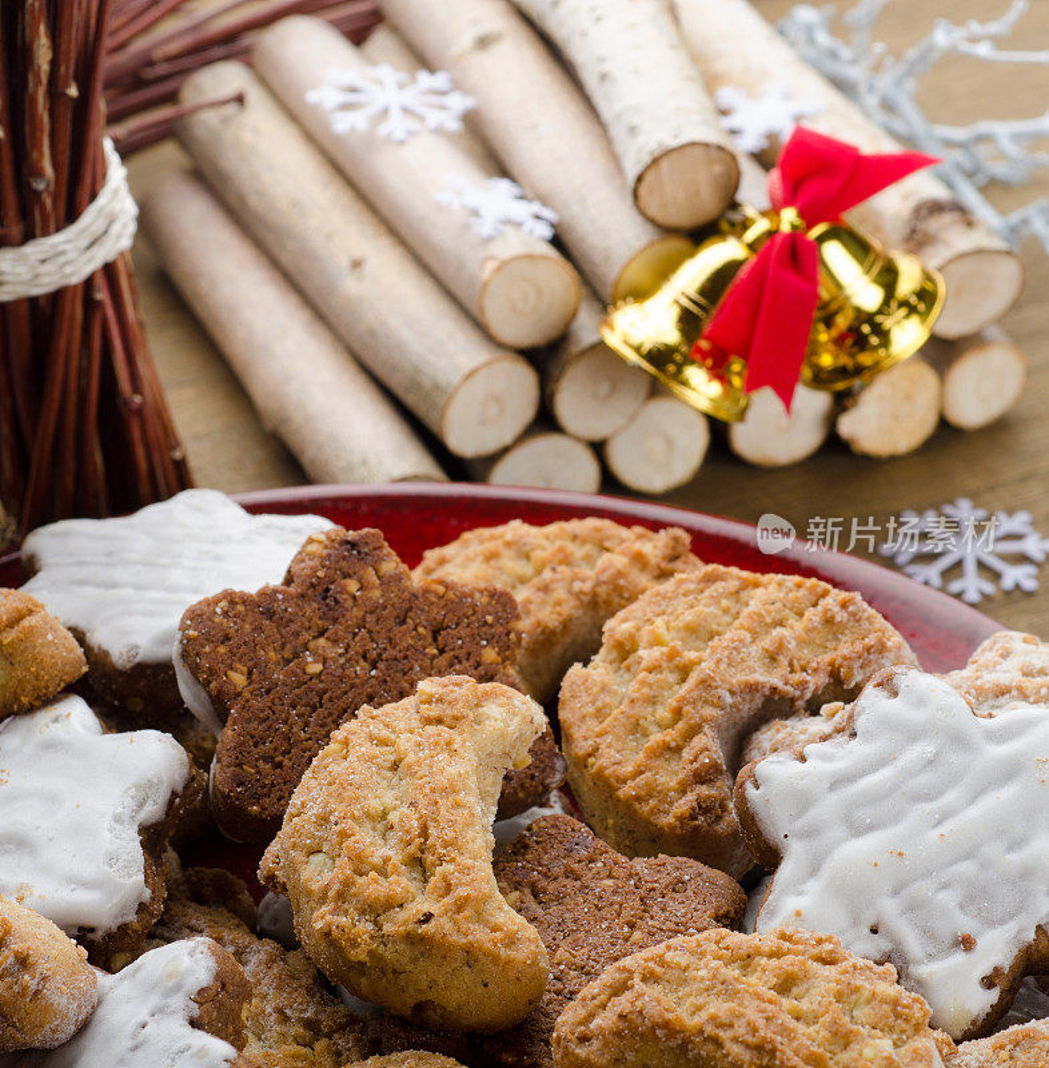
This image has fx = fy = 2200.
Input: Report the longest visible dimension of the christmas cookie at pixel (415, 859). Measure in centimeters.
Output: The span of the christmas cookie at pixel (415, 859) along its longest direction is 4.7cm.
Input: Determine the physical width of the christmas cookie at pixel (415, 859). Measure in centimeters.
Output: The christmas cookie at pixel (415, 859) is roughly 3.3cm across.
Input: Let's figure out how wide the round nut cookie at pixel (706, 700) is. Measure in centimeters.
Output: For the round nut cookie at pixel (706, 700), the width is 4.6cm.
